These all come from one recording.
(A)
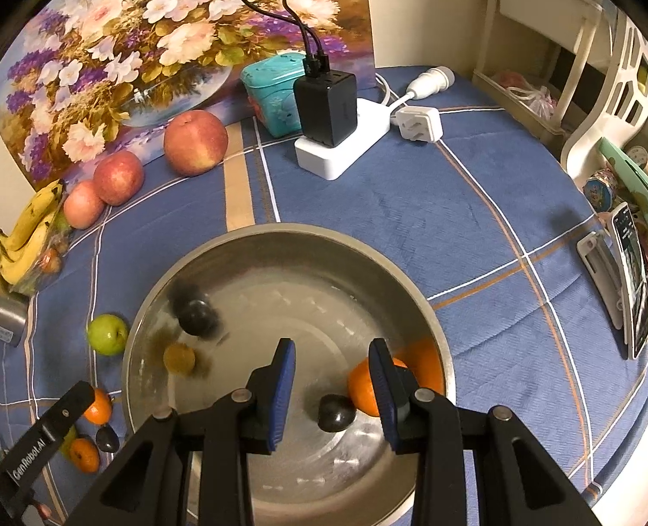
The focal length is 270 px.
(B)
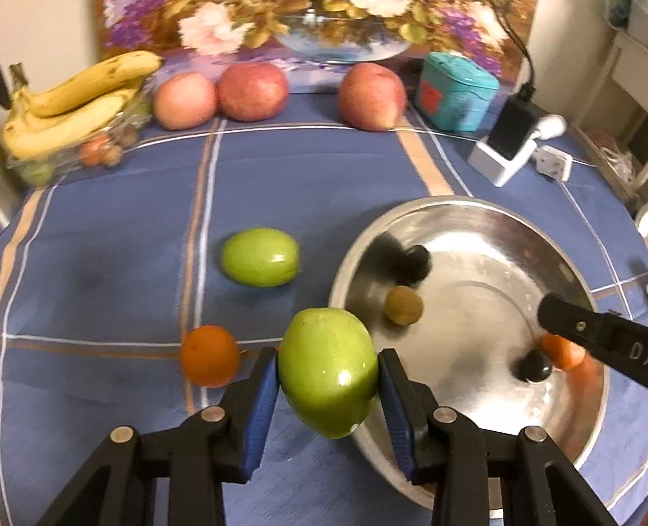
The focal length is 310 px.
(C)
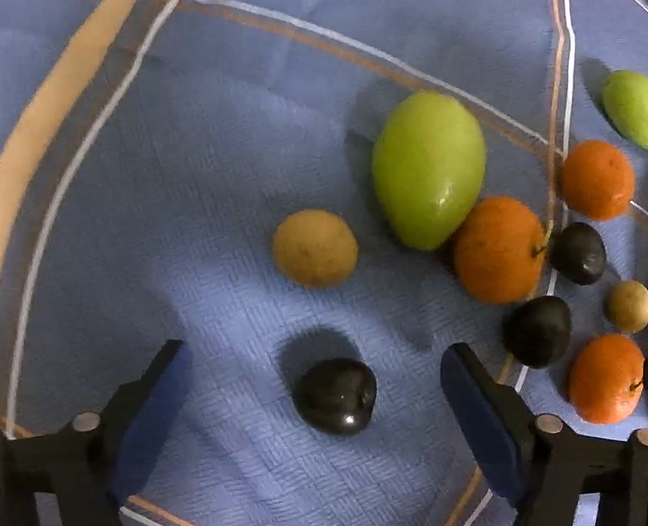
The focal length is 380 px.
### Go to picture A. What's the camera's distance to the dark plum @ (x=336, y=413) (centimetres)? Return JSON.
{"estimate_cm": 13.8}

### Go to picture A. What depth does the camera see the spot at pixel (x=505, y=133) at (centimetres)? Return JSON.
{"estimate_cm": 26.9}

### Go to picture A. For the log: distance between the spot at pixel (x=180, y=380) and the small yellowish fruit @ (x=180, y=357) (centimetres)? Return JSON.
{"estimate_cm": 2.7}

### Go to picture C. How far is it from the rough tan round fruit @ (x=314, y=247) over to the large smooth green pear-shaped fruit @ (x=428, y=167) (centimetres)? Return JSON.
{"estimate_cm": 4.2}

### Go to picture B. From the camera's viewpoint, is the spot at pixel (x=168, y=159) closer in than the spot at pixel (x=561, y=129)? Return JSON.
{"estimate": true}

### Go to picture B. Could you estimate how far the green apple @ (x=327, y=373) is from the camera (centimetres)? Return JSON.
{"estimate_cm": 9.6}

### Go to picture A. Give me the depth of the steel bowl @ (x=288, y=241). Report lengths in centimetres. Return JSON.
{"estimate_cm": 18.8}

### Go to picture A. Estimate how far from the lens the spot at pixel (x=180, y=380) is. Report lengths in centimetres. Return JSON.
{"estimate_cm": 17.1}

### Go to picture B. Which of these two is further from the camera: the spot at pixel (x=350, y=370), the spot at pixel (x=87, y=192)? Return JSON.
{"estimate": "spot at pixel (x=87, y=192)"}

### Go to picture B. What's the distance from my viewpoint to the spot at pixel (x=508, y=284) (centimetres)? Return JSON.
{"estimate_cm": 22.7}

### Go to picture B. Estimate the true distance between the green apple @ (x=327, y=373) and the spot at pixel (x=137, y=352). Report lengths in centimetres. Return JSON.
{"estimate_cm": 14.8}

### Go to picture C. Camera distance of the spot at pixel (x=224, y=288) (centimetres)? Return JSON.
{"estimate_cm": 12.5}

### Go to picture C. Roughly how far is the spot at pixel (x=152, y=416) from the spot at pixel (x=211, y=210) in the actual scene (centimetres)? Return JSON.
{"estimate_cm": 7.3}

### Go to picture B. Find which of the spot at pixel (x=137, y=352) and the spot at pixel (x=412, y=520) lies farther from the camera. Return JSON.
{"estimate": "spot at pixel (x=137, y=352)"}

